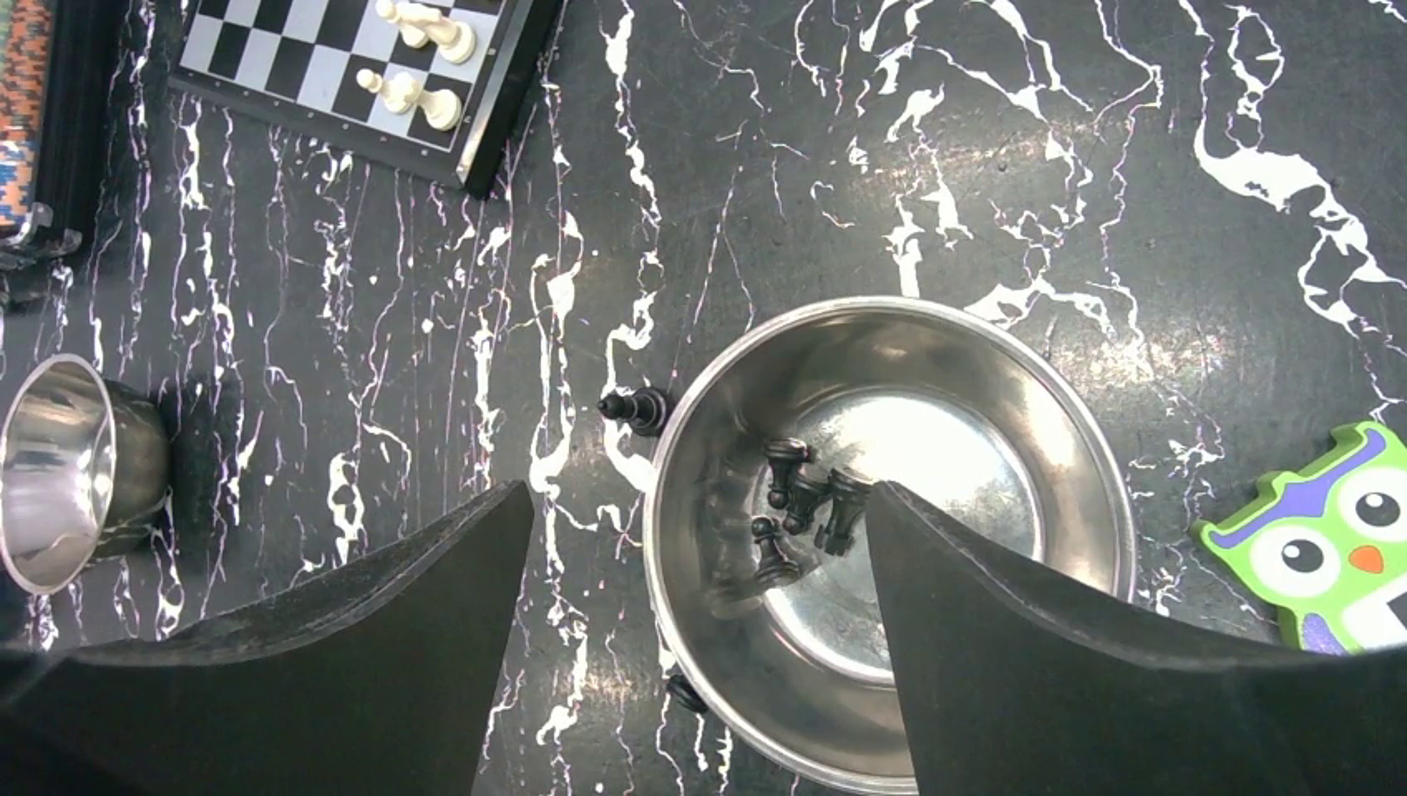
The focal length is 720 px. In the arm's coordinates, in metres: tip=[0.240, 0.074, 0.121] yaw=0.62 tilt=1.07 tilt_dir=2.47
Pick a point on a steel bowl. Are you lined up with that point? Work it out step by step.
Steel bowl: pixel (996, 382)
Going straight down, the gripper lands at: (838, 504)
Error right in the image ≈ 0.052 m
Error up in the image ≈ 0.034 m
Image right, in the arm's axes = (cos(yaw), sin(yaw)) = (cos(0.62), sin(0.62)) = (0.814, 0.581)
Image up, in the arm's axes = (-sin(yaw), cos(yaw)) = (-0.581, 0.814)
Move = error right · image right + error up · image up = 0.052 · (0.814, 0.581) + 0.034 · (-0.581, 0.814) = (0.023, 0.058) m
Goal = tip + move = (0.240, 0.074) + (0.023, 0.058) = (0.263, 0.132) m
Distance to move = √(0.023² + 0.058²) = 0.062 m
Lined up (within 0.02 m)? 0.062 ≥ 0.02, so no
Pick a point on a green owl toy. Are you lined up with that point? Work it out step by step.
Green owl toy: pixel (1328, 539)
Going straight down, the gripper lands at: (838, 504)
Error right in the image ≈ 0.125 m
Error up in the image ≈ -0.009 m
Image right, in the arm's axes = (cos(yaw), sin(yaw)) = (cos(0.62), sin(0.62)) = (0.814, 0.581)
Image up, in the arm's axes = (-sin(yaw), cos(yaw)) = (-0.581, 0.814)
Move = error right · image right + error up · image up = 0.125 · (0.814, 0.581) + (-0.009) · (-0.581, 0.814) = (0.107, 0.065) m
Goal = tip + move = (0.240, 0.074) + (0.107, 0.065) = (0.347, 0.139) m
Distance to move = √(0.107² + 0.065²) = 0.125 m
Lined up (within 0.02 m)? 0.125 ≥ 0.02, so no
